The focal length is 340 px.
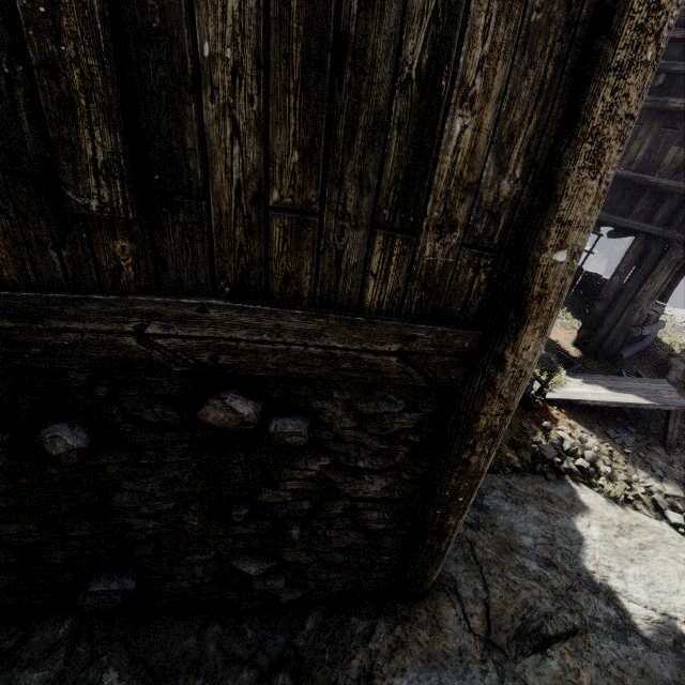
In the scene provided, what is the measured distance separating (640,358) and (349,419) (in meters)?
10.3

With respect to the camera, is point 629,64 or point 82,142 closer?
point 82,142

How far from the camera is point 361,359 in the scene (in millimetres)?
1931

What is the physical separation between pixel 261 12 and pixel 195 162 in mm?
544

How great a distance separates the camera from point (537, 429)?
5.59m

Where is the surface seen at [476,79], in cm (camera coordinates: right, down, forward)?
(53, -103, 135)

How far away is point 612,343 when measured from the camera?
8.16 meters

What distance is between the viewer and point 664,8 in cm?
127

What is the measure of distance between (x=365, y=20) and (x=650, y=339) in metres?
11.8

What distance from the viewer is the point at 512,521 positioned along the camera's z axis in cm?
433

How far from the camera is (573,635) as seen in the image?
10.9 feet

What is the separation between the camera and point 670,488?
5.36 metres

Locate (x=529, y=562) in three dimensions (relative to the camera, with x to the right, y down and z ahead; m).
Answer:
(2.11, 2.48, 3.87)

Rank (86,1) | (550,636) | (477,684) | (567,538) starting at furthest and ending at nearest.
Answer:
(567,538) → (550,636) → (477,684) → (86,1)

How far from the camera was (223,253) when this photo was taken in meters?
1.57

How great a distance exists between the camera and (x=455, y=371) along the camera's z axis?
6.84 feet

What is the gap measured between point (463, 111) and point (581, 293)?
12537 mm

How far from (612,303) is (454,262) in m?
8.54

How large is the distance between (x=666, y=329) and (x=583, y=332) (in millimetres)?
5514

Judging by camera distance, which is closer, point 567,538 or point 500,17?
point 500,17

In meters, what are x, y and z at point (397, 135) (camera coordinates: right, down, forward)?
(0.23, -0.85, 1.40)

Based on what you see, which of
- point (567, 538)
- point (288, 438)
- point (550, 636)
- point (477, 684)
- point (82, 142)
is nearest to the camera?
point (82, 142)

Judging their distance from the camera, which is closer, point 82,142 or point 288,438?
point 82,142
